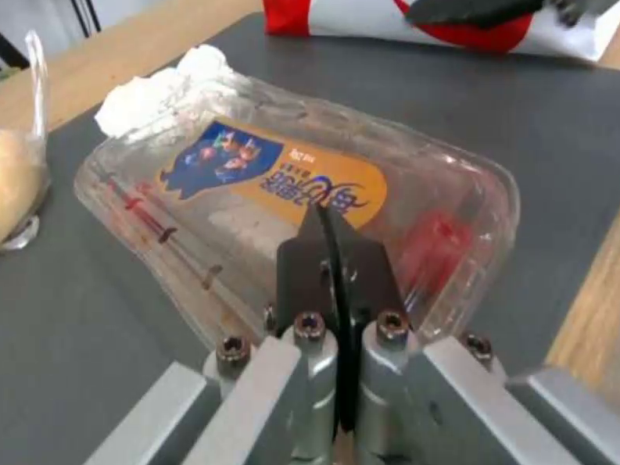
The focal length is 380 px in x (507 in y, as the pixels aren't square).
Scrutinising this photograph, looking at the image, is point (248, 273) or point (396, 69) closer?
point (248, 273)

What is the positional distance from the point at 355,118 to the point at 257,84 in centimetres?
9.6

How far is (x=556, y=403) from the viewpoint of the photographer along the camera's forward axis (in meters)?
0.077

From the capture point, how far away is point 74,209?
0.243 m

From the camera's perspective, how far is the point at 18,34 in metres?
2.254

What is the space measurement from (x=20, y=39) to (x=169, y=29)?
8.103ft

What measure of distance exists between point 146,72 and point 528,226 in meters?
0.392

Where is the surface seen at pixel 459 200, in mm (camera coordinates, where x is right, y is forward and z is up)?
(76, 199, 12)

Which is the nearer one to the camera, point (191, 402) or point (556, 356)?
point (191, 402)

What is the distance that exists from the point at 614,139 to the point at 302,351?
0.201m

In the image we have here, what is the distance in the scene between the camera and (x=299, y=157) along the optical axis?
24.9 centimetres

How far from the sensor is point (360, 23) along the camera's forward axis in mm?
310

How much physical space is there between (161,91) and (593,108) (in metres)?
0.279

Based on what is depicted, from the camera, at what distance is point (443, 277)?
169mm

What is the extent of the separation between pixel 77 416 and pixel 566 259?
206 mm

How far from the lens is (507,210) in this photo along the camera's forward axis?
7.30 inches

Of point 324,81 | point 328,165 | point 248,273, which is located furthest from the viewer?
point 324,81

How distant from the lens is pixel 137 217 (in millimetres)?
219

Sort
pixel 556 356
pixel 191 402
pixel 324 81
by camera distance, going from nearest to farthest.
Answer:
pixel 191 402
pixel 556 356
pixel 324 81

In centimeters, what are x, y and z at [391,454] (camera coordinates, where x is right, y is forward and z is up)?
(2.1, 10.1, -4.4)

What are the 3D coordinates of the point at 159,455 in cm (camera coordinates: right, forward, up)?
(-2.8, 6.8, -3.1)

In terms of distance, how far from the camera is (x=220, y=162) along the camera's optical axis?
0.825 ft

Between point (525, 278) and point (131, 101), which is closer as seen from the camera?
point (525, 278)
